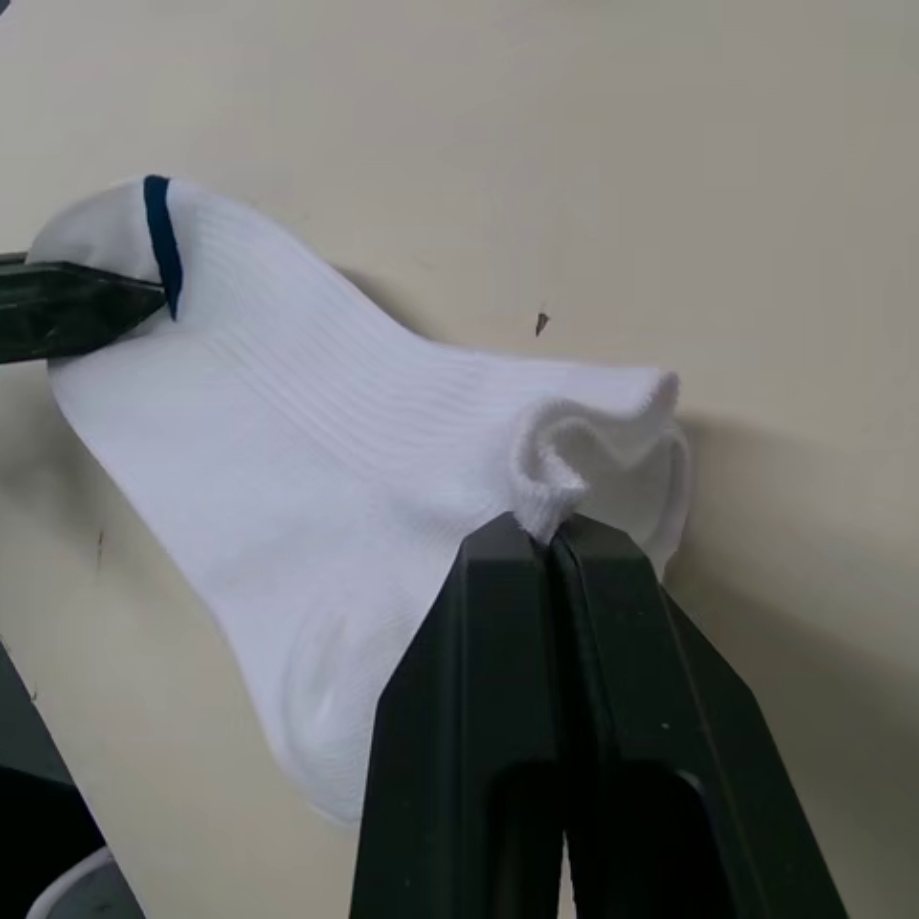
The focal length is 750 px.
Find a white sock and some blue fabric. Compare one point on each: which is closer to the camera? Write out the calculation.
White sock: pixel (307, 450), depth ≈ 18.4 cm
Blue fabric: pixel (165, 253), depth ≈ 22.0 cm
Compare the depths: 18.4 < 22.0
Closer: white sock
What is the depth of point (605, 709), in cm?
6.1
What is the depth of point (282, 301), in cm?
20.3
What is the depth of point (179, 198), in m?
0.217
